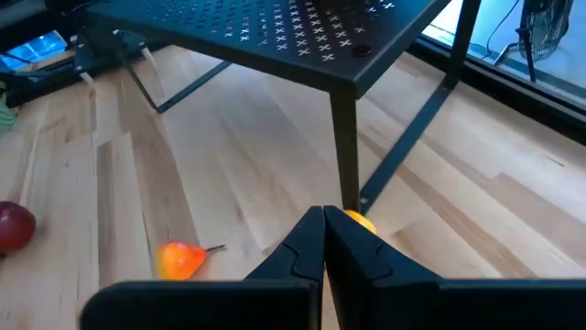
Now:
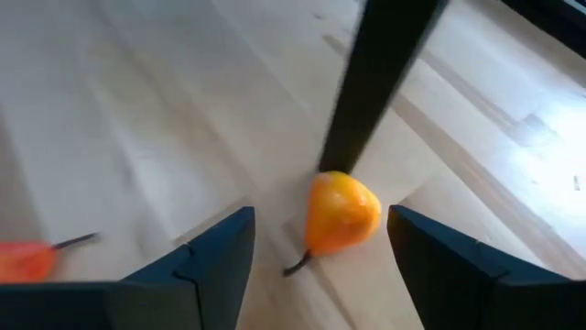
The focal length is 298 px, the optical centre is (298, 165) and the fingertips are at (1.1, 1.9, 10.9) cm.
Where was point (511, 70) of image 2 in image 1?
[488, 142]
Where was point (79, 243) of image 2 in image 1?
[216, 250]
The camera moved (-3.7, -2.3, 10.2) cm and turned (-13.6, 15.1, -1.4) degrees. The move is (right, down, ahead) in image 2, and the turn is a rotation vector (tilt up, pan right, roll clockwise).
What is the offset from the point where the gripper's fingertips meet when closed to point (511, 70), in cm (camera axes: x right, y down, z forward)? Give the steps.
Match in image 1: (488, 142)
Lens distortion: small
Without the rotation = (488, 142) rotated by (13.6, -15.1, 1.4) degrees = (398, 79)
Disparity in x = 398 - 511 = -113 px
Pixels from centre = 398 - 298 = 100 px
Depth = (focal length · move right - pixels from centre · move ahead) / disparity = (298 · (-3.7) - 100 · 10.2) / (-113) = (-1102.6 - 1020) / (-113) = -2122.6 / (-113) = 18.8 cm
Right of the camera ≈ 13.6 cm
Down from the camera ≈ -6.1 cm
Offset = (right, down, depth) - fingertips = (13.6, -6.1, 18.8) - (1.1, 1.9, 10.9) = (12.5, -8.0, 7.9) cm
Between the fingers? no
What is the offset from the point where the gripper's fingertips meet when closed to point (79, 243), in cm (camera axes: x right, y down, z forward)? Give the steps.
Match in image 1: (216, 250)
Lens distortion: small
Without the rotation = (216, 250) rotated by (13.6, -15.1, 1.4) degrees = (126, 179)
Disparity in y = 179 - 243 = -64 px
Pixels from centre = 179 - 165 = 14 px
Depth = (focal length · move down - pixels from centre · move ahead) / disparity = (298 · (-2.3) - 14 · 10.2) / (-64) = (-685.4 - 142.8) / (-64) = -828.2 / (-64) = 12.9 cm
Right of the camera ≈ -9.7 cm
Down from the camera ≈ 3.4 cm
Offset = (right, down, depth) - fingertips = (-9.7, 3.4, 12.9) - (1.1, 1.9, 10.9) = (-10.8, 1.5, 2.0) cm
Between the fingers? no
